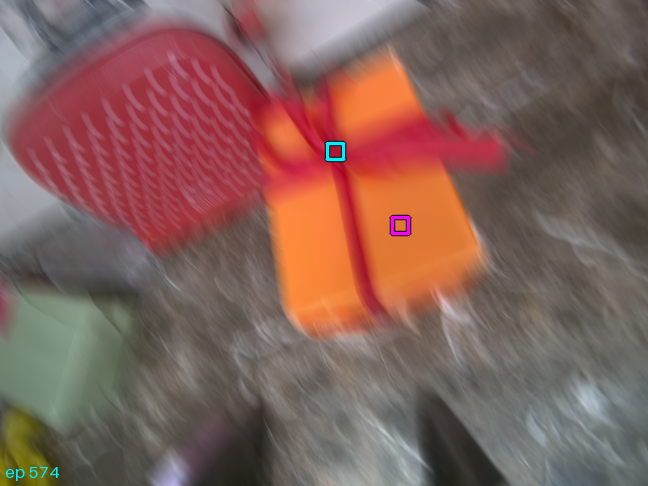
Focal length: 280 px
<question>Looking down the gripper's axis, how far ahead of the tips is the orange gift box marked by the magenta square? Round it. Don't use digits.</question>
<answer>twelve centimetres</answer>
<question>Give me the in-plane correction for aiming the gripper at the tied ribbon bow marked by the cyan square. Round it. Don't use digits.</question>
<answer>one centimetre to the left, five centimetres up</answer>
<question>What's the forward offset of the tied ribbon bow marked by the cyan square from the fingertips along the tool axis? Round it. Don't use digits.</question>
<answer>sixteen centimetres</answer>
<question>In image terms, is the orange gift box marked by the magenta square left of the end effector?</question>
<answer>no</answer>
